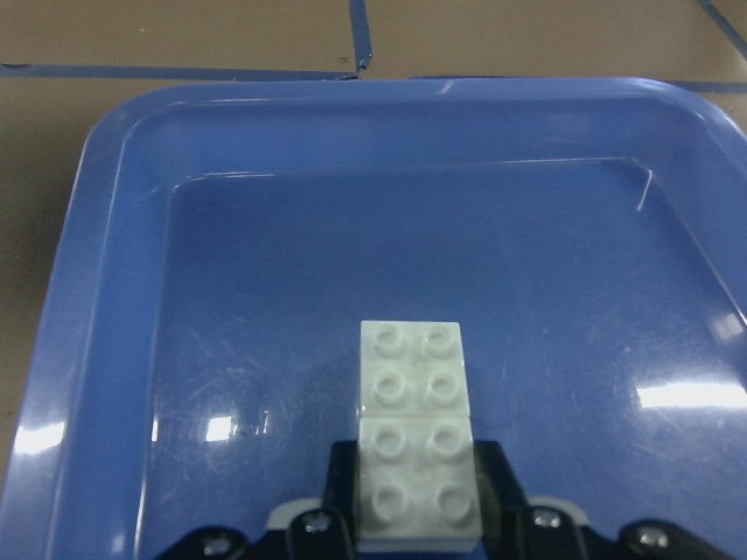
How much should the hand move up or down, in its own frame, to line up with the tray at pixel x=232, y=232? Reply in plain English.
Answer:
Looks like 7.2 cm up.
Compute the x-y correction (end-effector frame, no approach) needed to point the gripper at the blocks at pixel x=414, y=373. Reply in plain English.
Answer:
The move is 0.0 cm left and 3.0 cm up.
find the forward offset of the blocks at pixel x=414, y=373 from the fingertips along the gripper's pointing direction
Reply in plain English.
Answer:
Around 0.7 cm to go.
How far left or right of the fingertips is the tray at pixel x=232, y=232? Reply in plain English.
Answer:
Estimate: 6.9 cm left.
